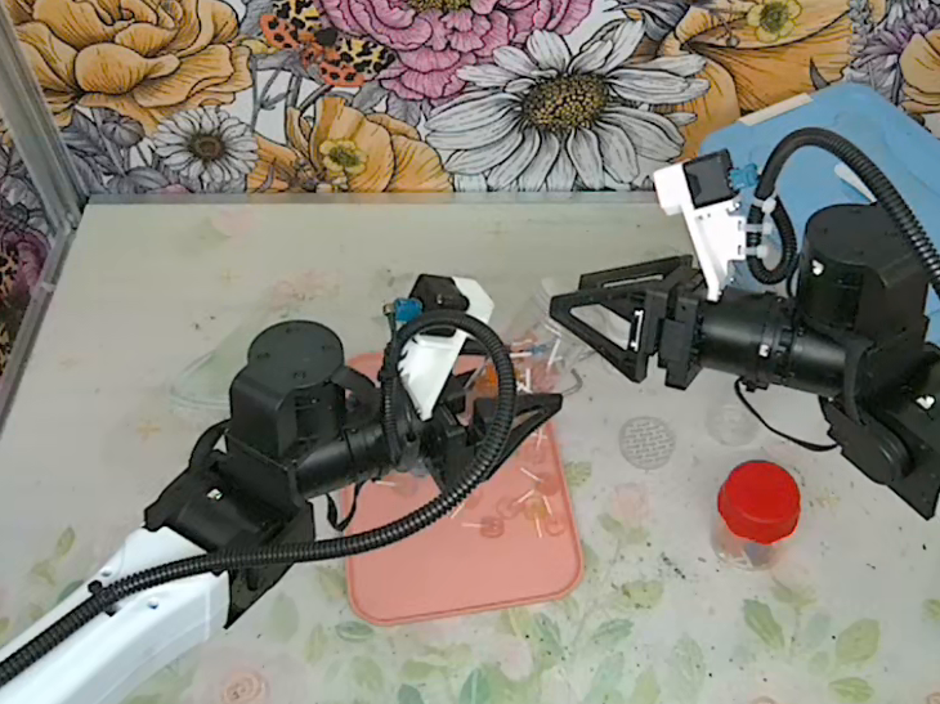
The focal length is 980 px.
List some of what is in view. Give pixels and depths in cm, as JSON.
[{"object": "red lid candy jar", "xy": [759, 502], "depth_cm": 87.4}]
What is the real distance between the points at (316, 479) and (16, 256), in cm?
72.2
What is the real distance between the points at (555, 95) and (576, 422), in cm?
39.9
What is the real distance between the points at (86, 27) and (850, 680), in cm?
102.2
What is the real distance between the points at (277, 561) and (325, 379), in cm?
11.6
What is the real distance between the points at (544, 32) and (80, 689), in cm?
83.6
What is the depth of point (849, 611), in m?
0.906
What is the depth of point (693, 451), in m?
1.015
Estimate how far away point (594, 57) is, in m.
1.130
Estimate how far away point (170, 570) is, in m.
0.516
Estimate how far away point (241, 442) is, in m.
0.594
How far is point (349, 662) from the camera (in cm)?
86.8
